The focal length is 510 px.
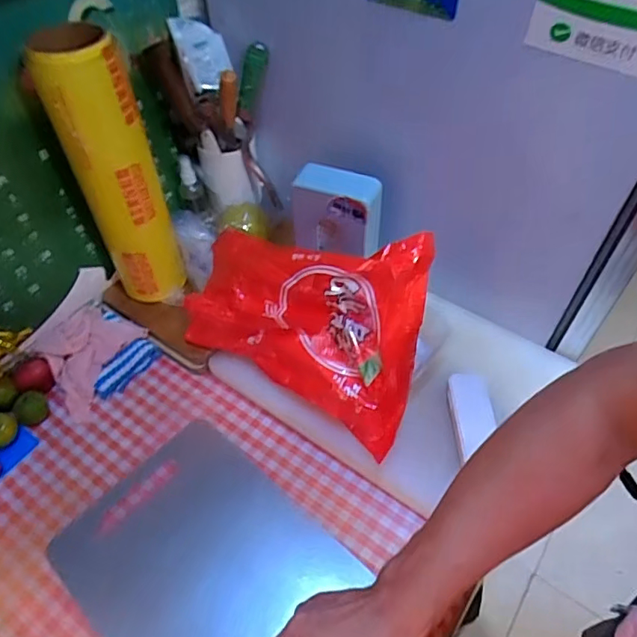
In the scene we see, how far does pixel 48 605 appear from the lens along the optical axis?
1.799 feet

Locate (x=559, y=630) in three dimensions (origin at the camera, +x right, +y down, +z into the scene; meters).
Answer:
(0.555, 0.719, 1.174)

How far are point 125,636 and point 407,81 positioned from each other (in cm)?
77.3

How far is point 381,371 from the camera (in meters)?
0.581

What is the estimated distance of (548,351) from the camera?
2.350 feet

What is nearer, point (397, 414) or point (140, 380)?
point (397, 414)

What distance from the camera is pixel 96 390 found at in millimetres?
716

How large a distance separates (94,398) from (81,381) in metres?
0.033

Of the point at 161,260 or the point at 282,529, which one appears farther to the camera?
the point at 161,260

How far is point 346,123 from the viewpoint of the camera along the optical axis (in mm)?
913

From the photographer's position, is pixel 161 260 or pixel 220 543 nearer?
pixel 220 543

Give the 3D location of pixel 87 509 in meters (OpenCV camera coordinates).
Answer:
(-0.280, 0.232, 0.619)

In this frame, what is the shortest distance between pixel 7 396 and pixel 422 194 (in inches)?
33.16

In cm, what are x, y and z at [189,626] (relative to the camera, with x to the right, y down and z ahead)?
(-13.5, 32.3, 53.4)

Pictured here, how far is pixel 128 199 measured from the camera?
659 mm

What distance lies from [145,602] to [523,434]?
0.437 meters

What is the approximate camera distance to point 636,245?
0.578m

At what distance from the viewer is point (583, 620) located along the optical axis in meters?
1.171

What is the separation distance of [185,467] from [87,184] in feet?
1.240

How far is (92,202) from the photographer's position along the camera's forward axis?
0.660 meters

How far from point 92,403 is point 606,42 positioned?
723 millimetres
